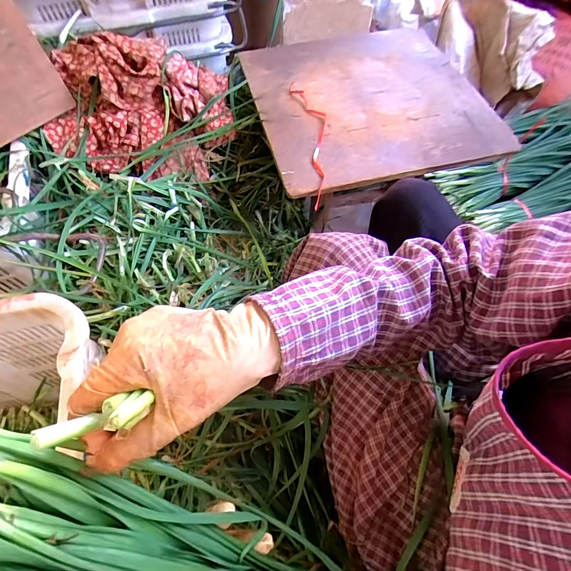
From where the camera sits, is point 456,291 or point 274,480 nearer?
point 456,291

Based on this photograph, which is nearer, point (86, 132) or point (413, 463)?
point (413, 463)

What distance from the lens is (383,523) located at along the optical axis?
339mm

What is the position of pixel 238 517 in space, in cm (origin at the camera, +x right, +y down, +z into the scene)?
(-3.3, 16.1, 23.7)

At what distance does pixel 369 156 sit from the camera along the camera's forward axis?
0.576m

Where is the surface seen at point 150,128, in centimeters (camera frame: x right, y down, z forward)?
(-25.6, -29.8, 64.7)

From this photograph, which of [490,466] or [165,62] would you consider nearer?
[490,466]

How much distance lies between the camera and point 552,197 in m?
0.712

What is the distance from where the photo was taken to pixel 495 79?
0.916 meters

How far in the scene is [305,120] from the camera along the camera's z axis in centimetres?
61.1

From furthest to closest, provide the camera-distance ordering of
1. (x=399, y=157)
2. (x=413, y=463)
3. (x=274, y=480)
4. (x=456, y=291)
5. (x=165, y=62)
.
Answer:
(x=165, y=62) → (x=399, y=157) → (x=274, y=480) → (x=413, y=463) → (x=456, y=291)

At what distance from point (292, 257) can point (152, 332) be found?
1.124 ft

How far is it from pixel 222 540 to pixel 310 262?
29.7cm

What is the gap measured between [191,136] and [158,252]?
239mm

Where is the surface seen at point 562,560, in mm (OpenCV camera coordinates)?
(136, 135, 168)

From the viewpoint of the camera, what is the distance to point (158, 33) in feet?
2.461

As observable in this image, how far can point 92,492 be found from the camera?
0.200 meters

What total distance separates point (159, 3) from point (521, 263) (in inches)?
33.72

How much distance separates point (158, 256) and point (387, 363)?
43.6cm

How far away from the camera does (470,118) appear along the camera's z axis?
2.020 feet

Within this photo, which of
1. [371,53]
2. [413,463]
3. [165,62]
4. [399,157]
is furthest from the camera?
[371,53]

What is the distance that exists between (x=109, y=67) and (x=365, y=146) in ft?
1.535

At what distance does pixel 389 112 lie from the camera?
2.053 feet
